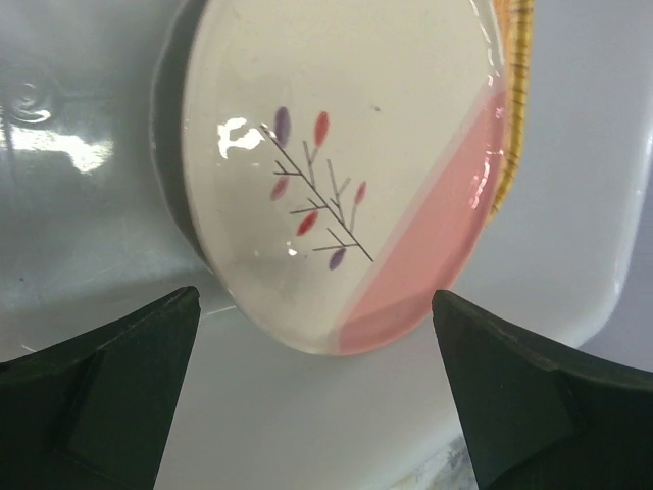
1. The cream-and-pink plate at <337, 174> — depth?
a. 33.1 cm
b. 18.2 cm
b. 18.2 cm
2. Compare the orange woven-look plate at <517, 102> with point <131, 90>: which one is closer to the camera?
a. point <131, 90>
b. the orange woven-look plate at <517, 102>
a. point <131, 90>
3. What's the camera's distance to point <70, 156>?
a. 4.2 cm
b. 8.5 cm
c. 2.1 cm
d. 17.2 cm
d. 17.2 cm
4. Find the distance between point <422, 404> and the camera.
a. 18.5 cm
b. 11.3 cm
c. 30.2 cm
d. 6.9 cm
a. 18.5 cm
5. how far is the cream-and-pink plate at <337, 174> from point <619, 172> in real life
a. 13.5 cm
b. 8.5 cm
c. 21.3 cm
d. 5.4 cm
c. 21.3 cm
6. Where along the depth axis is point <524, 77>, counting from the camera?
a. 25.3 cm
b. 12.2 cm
a. 25.3 cm
